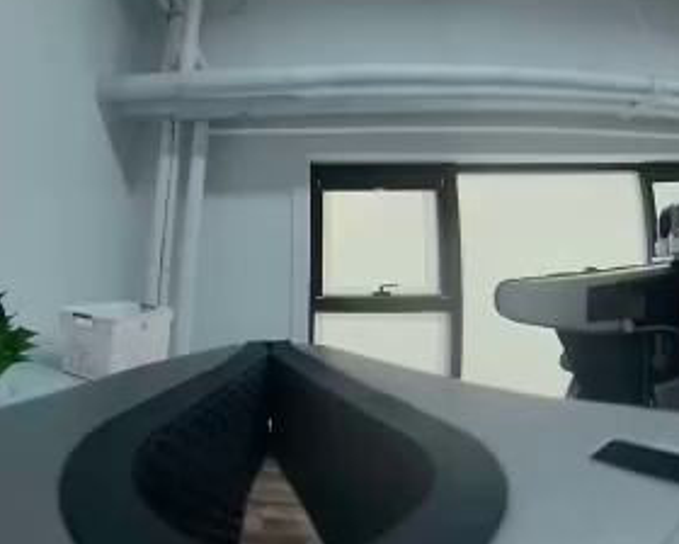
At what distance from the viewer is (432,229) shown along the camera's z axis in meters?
2.507

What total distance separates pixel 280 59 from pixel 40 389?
1.989 m

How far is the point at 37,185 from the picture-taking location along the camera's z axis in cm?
118.5

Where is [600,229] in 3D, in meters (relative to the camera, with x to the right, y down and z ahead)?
(1.942, -0.210, 2.549)

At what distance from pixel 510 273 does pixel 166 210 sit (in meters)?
2.224

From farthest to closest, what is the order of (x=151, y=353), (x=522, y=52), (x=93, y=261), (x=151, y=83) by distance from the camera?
(x=522, y=52)
(x=93, y=261)
(x=151, y=83)
(x=151, y=353)

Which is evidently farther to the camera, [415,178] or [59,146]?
[415,178]

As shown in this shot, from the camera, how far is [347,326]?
243.2 centimetres

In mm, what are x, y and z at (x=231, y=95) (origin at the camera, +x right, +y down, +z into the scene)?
(-523, -857, 1601)

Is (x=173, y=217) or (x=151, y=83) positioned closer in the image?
(x=151, y=83)

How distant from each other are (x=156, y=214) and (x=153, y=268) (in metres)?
0.297

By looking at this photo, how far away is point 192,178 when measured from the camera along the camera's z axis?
6.083 ft

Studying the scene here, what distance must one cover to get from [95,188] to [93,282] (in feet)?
1.691

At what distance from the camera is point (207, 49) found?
1.834 meters

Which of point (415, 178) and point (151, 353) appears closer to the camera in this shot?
point (151, 353)

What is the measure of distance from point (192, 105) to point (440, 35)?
1603 mm

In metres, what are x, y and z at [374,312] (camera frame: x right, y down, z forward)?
(0.224, 0.257, 2.436)

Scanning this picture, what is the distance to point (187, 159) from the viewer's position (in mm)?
1941

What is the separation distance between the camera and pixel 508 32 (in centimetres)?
203.0

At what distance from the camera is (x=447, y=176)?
2.404 meters

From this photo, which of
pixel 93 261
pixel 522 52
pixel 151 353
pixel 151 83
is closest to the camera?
pixel 151 353

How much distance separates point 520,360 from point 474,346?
0.366 meters

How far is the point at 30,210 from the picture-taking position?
1.166 meters
